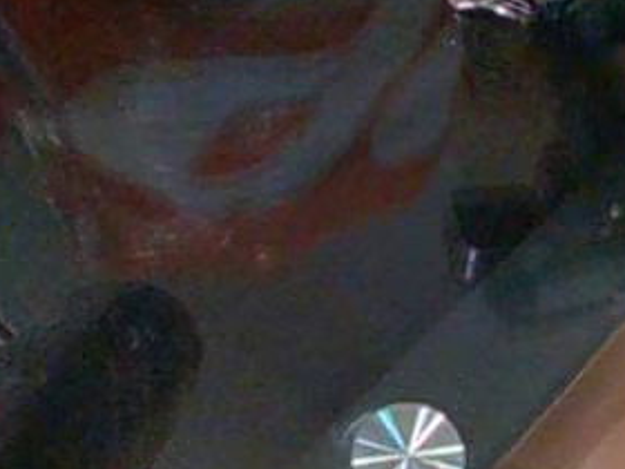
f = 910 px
Operator: Is the spot at pixel (422, 43) less than 20 centimetres from the camera?
Robot: no
Operator: The spot at pixel (318, 289) closer than 11 centimetres to the lens?
Robot: no
Operator: The spot at pixel (378, 293) from the spot at pixel (570, 5), distance? Round it. Don't use digits.
Robot: eleven centimetres
Operator: Are the camera and the spot at pixel (612, 302) separated by more than 9 centimetres?
Robot: yes
Operator: How far back from the spot at pixel (378, 293) is the spot at pixel (570, 5) along the optical axis? Round it. Don't use digits.
Robot: four centimetres
Operator: Which one's nearer, the spot at pixel (68, 429) or the spot at pixel (329, 443)?
Robot: the spot at pixel (68, 429)
